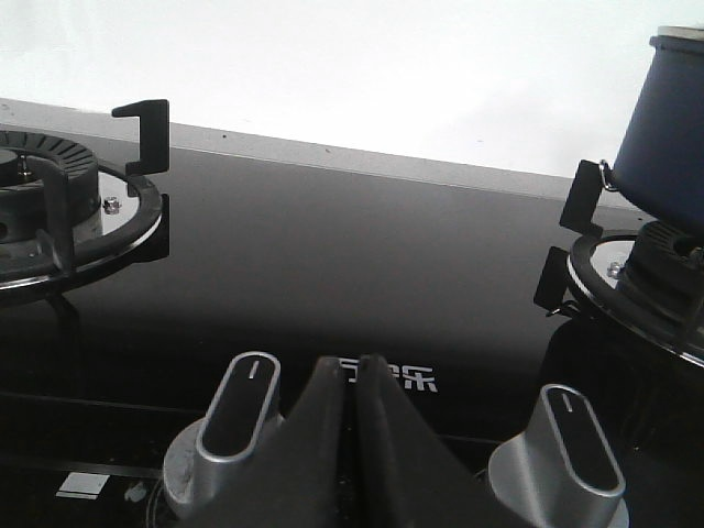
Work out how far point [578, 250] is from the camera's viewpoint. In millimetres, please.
361 millimetres

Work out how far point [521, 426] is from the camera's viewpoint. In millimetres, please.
221 millimetres

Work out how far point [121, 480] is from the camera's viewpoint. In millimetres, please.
174 millimetres

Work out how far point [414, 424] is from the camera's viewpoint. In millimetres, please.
78 millimetres

